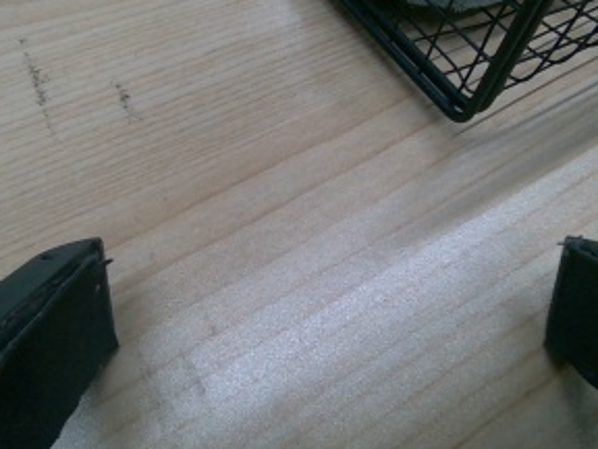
(1) Which is at less depth: the spot at x=84, y=80 or the spot at x=324, y=269?
Solution: the spot at x=324, y=269
(2) How much distance separates the camera from the spot at x=572, y=63? Give it in cm.
Solution: about 13.7 cm
(3) How far apart are the spot at x=501, y=258 and the spot at x=572, y=63 in real space, point to point? Give it in cm.
Solution: about 7.2 cm
